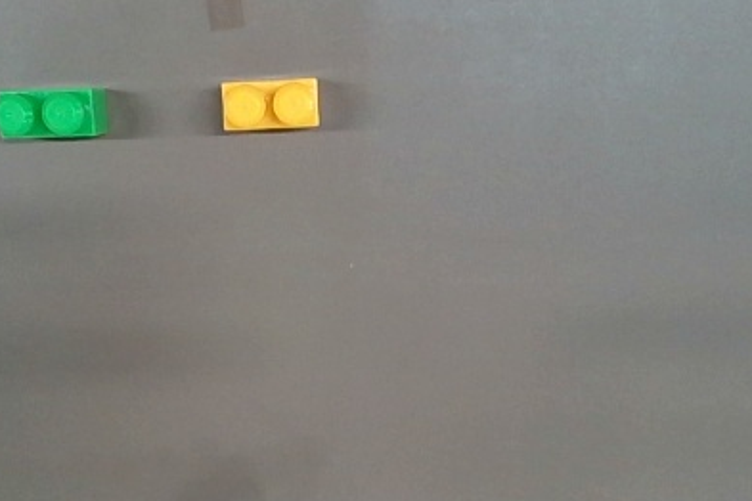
**Question:** Is the width of the yellow block located at 265,102 too great for fingers that open to 5 centimetres?
**Answer:** no

**Question:** Horizontally in the image, is the yellow block located at 265,102 on the left or the right of the green plastic brick located at 52,111?
**Answer:** right

